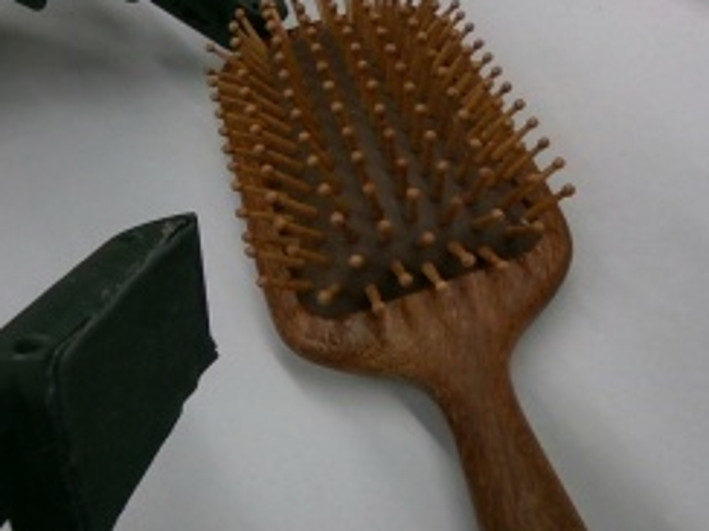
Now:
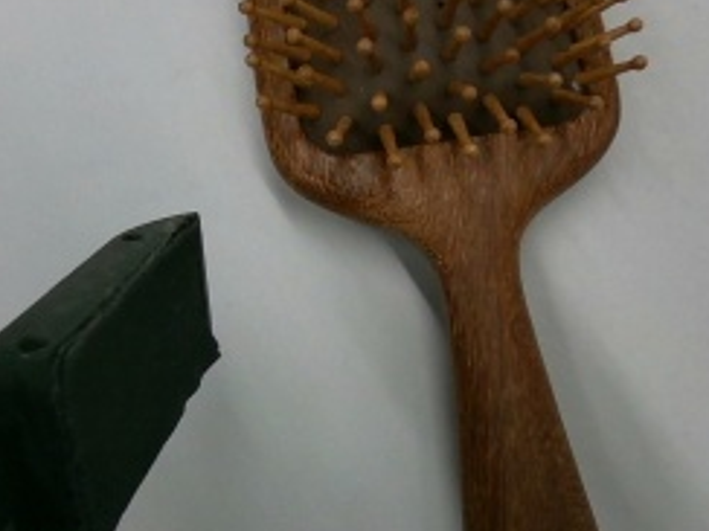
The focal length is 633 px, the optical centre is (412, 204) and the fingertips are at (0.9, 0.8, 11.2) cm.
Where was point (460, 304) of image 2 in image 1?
[463, 429]
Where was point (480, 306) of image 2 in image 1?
[482, 425]
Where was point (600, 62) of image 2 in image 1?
[541, 198]
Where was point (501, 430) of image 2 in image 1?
out of view
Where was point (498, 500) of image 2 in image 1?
out of view
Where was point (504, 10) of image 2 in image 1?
[443, 169]
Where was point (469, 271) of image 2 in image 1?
[466, 396]
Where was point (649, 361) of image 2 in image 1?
[661, 465]
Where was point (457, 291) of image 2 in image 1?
[459, 417]
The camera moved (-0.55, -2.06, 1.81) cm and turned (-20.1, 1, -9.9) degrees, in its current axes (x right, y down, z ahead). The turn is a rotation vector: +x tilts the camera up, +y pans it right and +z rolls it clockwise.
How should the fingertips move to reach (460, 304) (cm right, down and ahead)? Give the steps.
Match in image 1: (463, 429)
Lens distortion: small
Corrected for the turn = (463, 429) rotated by (20.1, -1, 9.9) degrees = (431, 203)
Disparity in y = 203 - 304 = -101 px
Pixels from centre = 203 - 204 = -1 px
Depth = (focal length * move down - pixels from centre * move ahead) / disparity = (633 * (-2.06) - (-1) * 1.81) / (-101) = (-1303.98 - (-1.81)) / (-101) = -1302.17 / (-101) = 12.9 cm
Right of the camera = (x - centre x) * depth / focal length = (460 - 412) * 12.9 / 633 = 1.0 cm
Down from the camera = (y - centre y) * depth / focal length = (304 - 204) * 12.9 / 633 = 2.0 cm
From the fingertips = (right, down, depth) - fingertips = (1.0, 2.0, 12.9) - (0.9, 0.8, 11.2) = (0.1, 1.2, 1.7) cm
If I closed now, would that point be between the fingertips? maybe
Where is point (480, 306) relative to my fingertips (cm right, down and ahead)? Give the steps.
Match in image 1: (482, 425)
Lens distortion: small
Corrected for the turn = (482, 425) rotated by (20.1, -1, 9.9) degrees = (449, 203)
Disparity in y = 203 - 306 = -103 px
Pixels from centre = 203 - 204 = -1 px
Depth = (focal length * move down - pixels from centre * move ahead) / disparity = (633 * (-2.06) - (-1) * 1.81) / (-103) = (-1303.98 - (-1.81)) / (-103) = -1302.17 / (-103) = 12.6 cm
Right of the camera = (x - centre x) * depth / focal length = (480 - 412) * 12.6 / 633 = 1.4 cm
Down from the camera = (y - centre y) * depth / focal length = (306 - 204) * 12.6 / 633 = 2.0 cm
From the fingertips = (right, down, depth) - fingertips = (1.4, 2.0, 12.6) - (0.9, 0.8, 11.2) = (0.5, 1.2, 1.4) cm
If I closed now, would that point be between the fingertips? maybe
